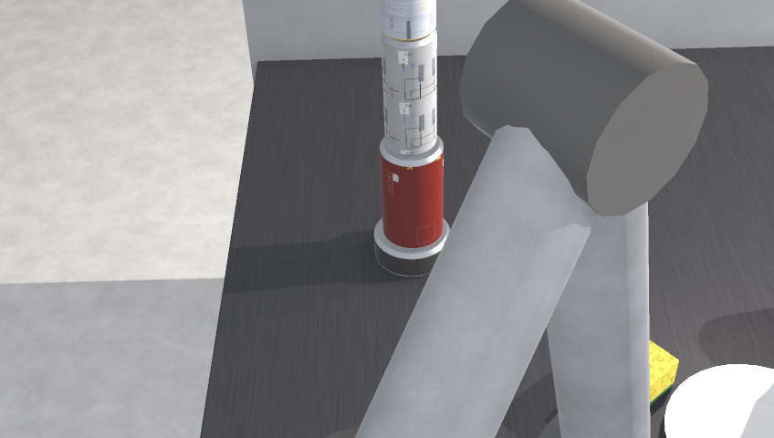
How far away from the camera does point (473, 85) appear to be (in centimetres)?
53.5

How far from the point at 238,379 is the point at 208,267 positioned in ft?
3.978

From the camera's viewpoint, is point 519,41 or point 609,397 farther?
point 609,397

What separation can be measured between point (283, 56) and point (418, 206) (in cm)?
48.6

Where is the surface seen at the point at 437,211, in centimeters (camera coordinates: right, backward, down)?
(5.4, -111.6, -0.8)

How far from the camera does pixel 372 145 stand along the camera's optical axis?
4.394 ft

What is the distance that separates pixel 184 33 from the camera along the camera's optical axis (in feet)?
9.738

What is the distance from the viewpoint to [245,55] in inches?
113.09

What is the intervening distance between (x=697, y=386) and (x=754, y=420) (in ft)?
0.194

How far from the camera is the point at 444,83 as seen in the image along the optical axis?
1440 millimetres

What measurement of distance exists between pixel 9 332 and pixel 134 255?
0.306m

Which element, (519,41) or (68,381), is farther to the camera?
(68,381)

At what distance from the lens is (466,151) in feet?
4.347

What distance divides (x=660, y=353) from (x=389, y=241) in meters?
0.314

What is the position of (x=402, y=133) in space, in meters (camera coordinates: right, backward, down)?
(0.015, -1.044, -0.085)

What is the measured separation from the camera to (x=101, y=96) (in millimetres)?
2743

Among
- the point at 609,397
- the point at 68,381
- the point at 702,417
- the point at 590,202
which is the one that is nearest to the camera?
the point at 590,202

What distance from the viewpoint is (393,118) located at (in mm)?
1037

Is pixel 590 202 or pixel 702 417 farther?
pixel 702 417

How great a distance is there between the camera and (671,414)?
38.93 inches

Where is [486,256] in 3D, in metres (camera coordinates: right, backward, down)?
(0.048, -0.510, 0.018)

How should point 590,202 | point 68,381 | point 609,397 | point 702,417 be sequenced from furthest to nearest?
point 68,381 > point 702,417 > point 609,397 > point 590,202

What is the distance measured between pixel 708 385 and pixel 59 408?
52.83 inches
